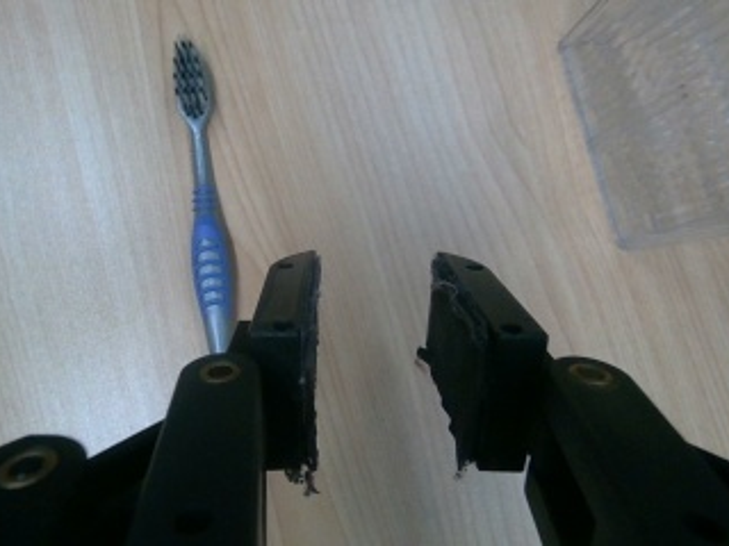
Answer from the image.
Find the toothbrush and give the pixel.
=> (206, 217)
